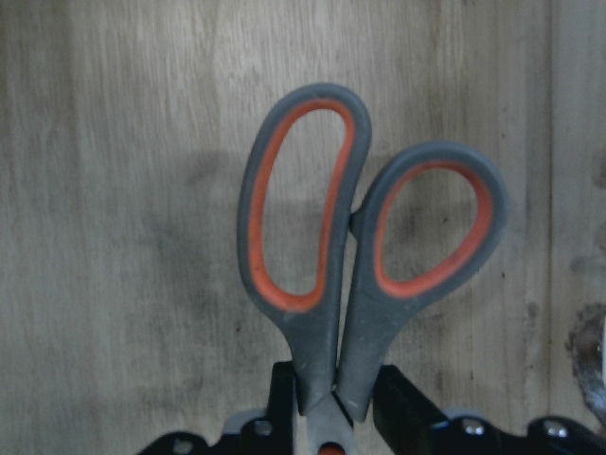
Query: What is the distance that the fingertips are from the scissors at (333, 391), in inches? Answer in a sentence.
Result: The straight-line distance between the gripper tips and the scissors at (333, 391) is 0.6 in.
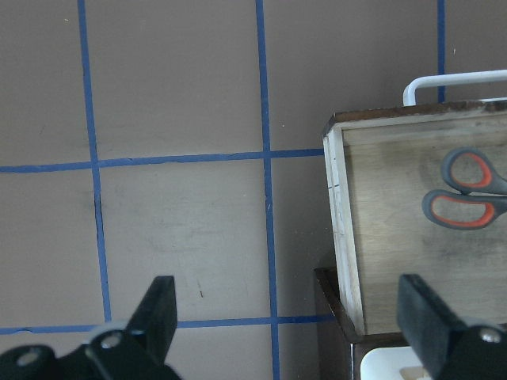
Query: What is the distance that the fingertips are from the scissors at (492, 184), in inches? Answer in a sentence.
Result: The straight-line distance between the gripper tips and the scissors at (492, 184) is 13.5 in.
